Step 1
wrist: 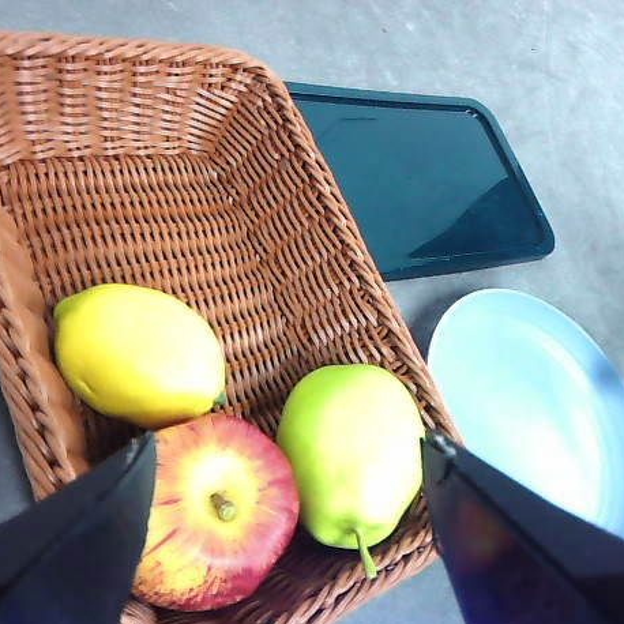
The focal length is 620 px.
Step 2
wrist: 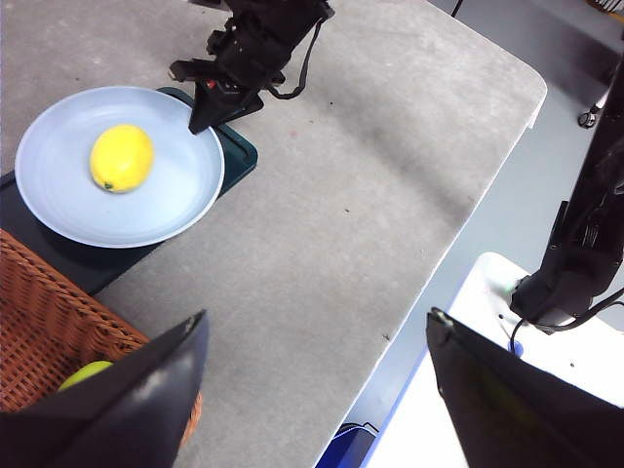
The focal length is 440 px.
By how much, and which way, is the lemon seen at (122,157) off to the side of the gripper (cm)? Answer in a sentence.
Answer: Compared with the fingertips, the lemon seen at (122,157) sits off to the side by 20.1 centimetres left.
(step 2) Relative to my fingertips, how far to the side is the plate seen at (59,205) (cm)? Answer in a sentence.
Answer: Lining my fingers up with the plate seen at (59,205) takes a sideways move of 26.3 centimetres left.
